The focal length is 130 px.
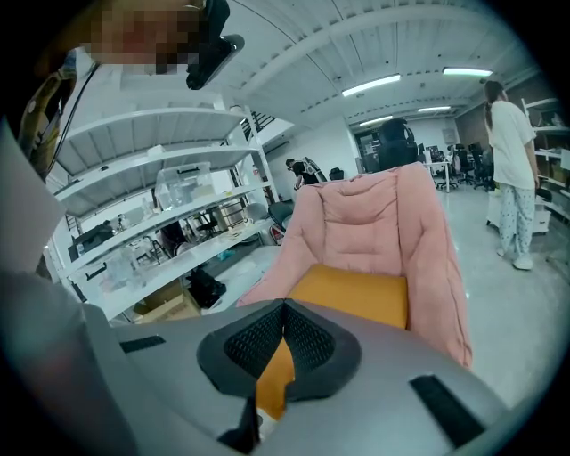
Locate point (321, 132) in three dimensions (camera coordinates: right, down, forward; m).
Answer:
(1.174, -3.323, 3.741)

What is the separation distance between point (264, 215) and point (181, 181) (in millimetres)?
954

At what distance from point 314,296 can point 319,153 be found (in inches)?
188.78

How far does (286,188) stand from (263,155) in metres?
3.860

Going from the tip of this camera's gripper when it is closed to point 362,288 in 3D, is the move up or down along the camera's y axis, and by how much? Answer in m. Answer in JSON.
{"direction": "down", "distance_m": 0.123}

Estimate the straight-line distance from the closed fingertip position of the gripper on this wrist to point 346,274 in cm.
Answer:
43.6

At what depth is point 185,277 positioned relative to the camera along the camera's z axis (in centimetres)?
107.0

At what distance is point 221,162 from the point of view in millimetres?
1348

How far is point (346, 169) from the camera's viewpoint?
3995mm

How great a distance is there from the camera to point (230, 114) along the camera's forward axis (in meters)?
1.054

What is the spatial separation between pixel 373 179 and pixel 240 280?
1333mm

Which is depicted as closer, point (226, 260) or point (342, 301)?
point (342, 301)

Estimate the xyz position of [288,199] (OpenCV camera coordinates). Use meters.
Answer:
(0.075, -1.337, 5.323)

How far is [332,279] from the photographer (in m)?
0.457

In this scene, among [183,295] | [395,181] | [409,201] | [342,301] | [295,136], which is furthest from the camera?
[295,136]

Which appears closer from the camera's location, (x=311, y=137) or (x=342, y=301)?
(x=342, y=301)

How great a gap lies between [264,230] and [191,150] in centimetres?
134.2

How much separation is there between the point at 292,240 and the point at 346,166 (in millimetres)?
4464

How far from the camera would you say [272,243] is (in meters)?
1.970

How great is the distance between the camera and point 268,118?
353.0 centimetres

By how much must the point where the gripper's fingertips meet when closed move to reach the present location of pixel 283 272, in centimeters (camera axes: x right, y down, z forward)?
(-0.3, 10.0, 39.8)

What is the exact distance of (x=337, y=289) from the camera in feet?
1.317

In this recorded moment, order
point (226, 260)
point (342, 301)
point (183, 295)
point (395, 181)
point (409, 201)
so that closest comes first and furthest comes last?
point (342, 301), point (409, 201), point (395, 181), point (183, 295), point (226, 260)

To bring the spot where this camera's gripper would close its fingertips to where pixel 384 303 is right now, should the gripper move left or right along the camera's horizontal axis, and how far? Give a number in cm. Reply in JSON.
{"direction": "right", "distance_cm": 27.9}

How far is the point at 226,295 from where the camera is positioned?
107.9cm

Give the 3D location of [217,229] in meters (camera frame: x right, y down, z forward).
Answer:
(-1.977, -0.108, 3.633)
